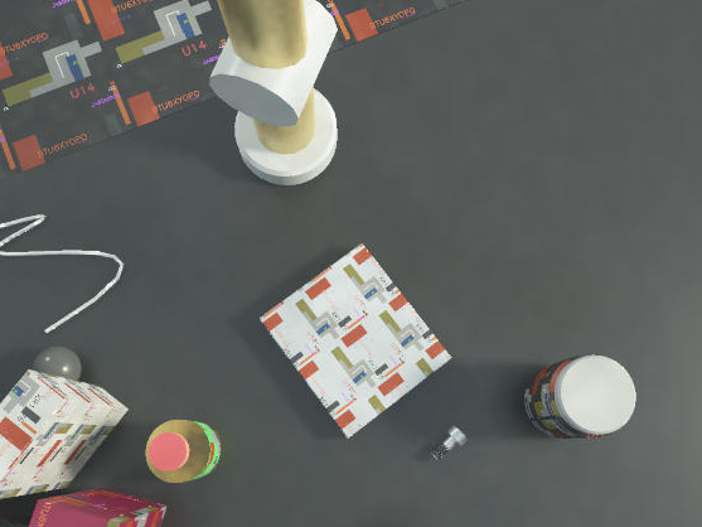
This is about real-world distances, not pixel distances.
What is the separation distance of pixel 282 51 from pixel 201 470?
34.9 cm

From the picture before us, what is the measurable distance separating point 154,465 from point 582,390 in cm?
35.4

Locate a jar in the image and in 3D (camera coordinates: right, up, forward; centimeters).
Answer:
[580,397], at (19.0, -11.1, 64.7)

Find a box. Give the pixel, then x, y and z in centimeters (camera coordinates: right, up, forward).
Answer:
(354,339), at (0.4, -7.3, 74.6)

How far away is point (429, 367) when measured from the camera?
74.1cm

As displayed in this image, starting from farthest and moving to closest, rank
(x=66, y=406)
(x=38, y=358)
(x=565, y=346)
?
1. (x=565, y=346)
2. (x=38, y=358)
3. (x=66, y=406)

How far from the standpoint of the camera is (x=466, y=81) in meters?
0.833

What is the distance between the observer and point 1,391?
2.471ft

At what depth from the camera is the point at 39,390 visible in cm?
57.9

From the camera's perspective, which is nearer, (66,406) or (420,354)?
(66,406)

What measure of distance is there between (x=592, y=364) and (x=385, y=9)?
140.8cm

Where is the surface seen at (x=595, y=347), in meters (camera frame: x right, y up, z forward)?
(0.241, -0.083, 0.772)

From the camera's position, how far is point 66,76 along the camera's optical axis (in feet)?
5.983

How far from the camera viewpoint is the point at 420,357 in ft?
2.438

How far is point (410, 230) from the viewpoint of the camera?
79.5cm

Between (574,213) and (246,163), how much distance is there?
338 millimetres

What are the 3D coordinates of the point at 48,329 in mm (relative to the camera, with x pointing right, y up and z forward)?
(-294, -64, 763)

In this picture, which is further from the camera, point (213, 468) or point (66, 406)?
point (213, 468)

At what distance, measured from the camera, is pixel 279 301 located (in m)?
0.777
